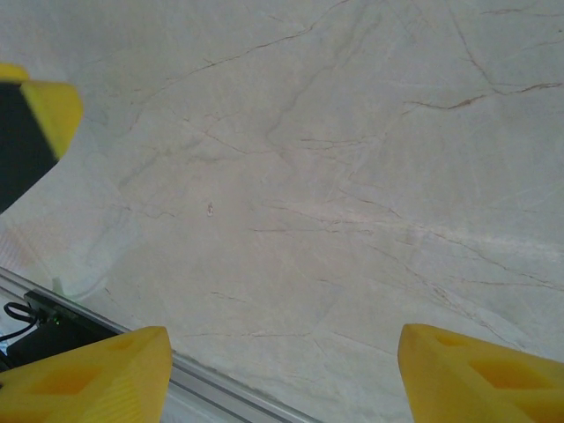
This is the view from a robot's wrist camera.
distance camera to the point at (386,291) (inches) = 7.4
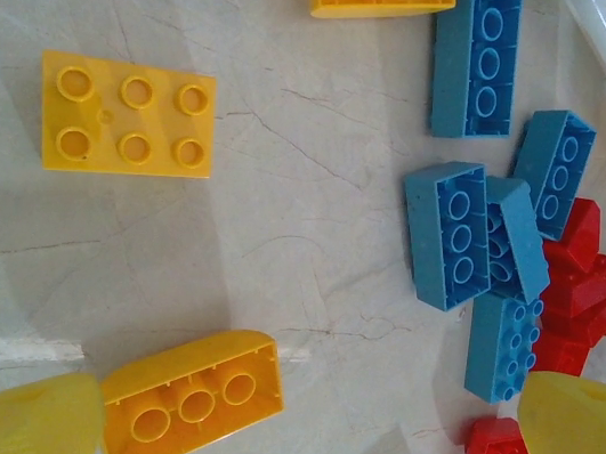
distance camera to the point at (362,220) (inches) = 8.0
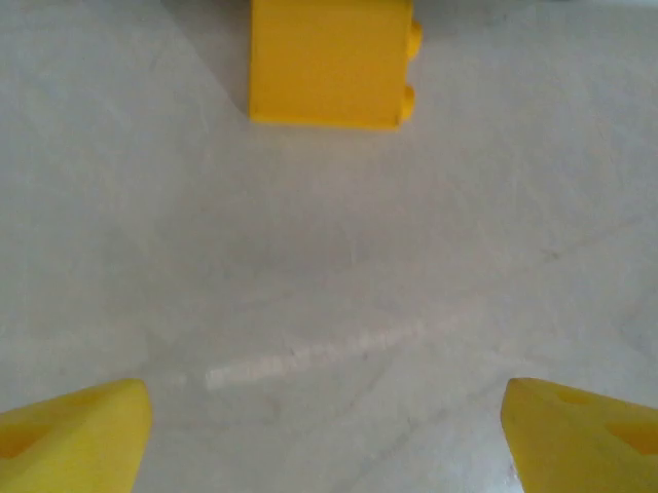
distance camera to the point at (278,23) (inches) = 3.6
